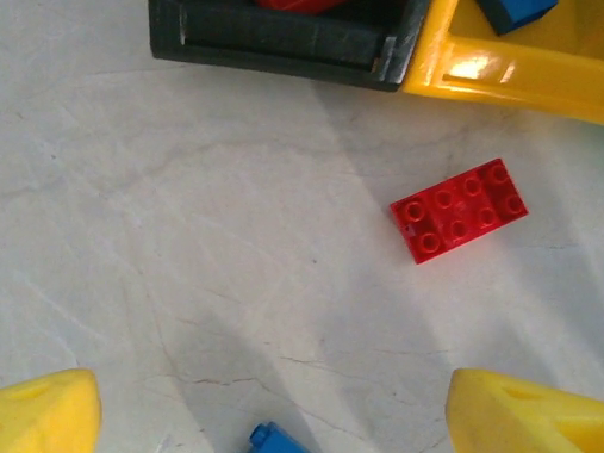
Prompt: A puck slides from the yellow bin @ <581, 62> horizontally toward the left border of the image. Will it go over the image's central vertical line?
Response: Yes.

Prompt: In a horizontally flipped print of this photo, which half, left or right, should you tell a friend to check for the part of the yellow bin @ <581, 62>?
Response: Left.

